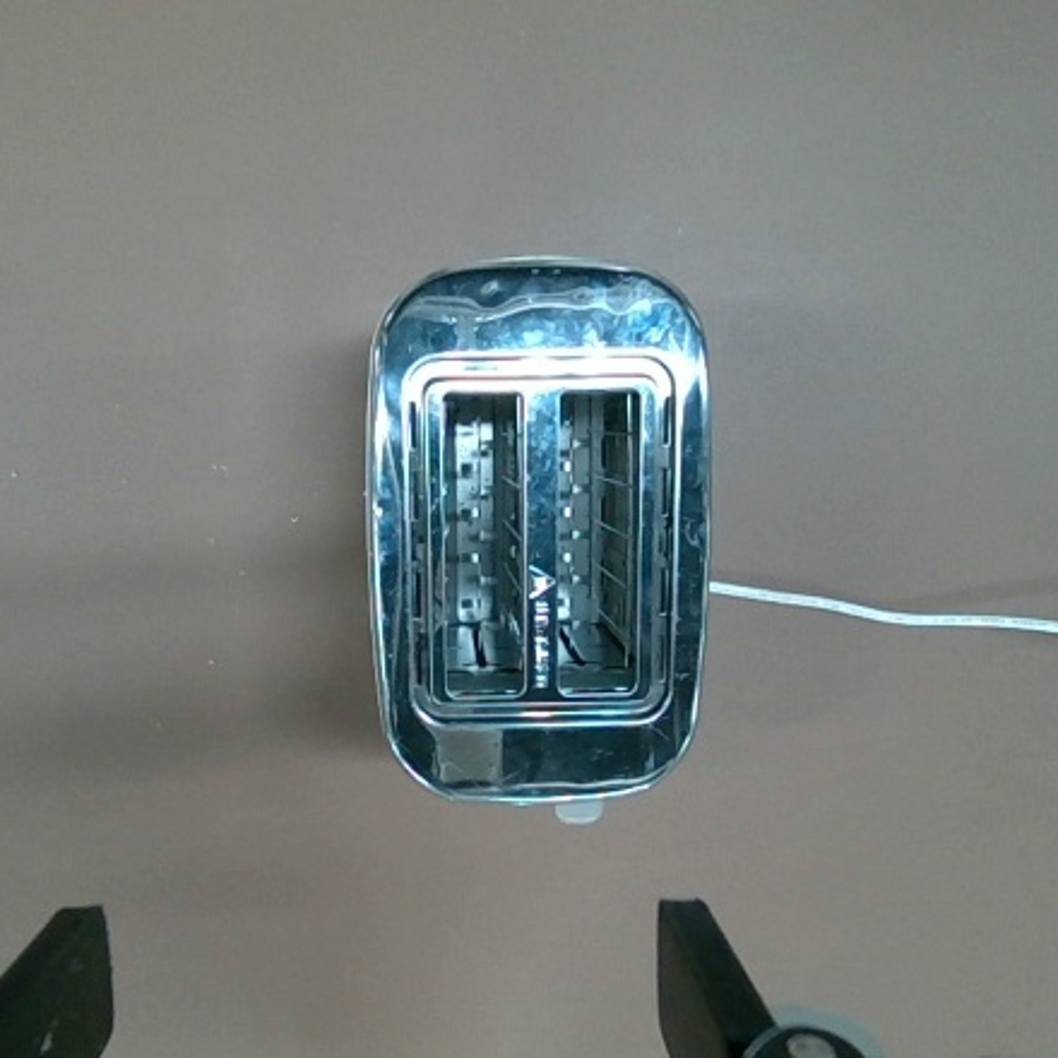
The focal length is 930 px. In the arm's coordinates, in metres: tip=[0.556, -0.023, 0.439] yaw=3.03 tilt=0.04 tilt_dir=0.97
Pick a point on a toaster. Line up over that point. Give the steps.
Toaster: pixel (539, 556)
Spot straight below the gripper: (426, 624)
Gap right in the picture ~ 0.052 m
Gap up in the picture ~ 0.031 m
Picture right, in the arm's axes = (cos(yaw), sin(yaw)) = (cos(3.03), sin(3.03)) = (-0.994, 0.111)
Picture up, in the arm's axes = (-sin(yaw), cos(yaw)) = (-0.111, -0.994)
Move = gap right * picture right + gap up * picture up = 0.052 * (-0.994, 0.111) + 0.031 * (-0.111, -0.994) = (-0.055, -0.025) m
Target = tip + move = (0.556, -0.023) + (-0.055, -0.025) = (0.501, -0.048) m
Distance to move = sqrt((-0.055)**2 + (-0.025)**2) = 0.060 m
Lined up before moving (within 0.02 m)? 0.060 >= 0.02, so no
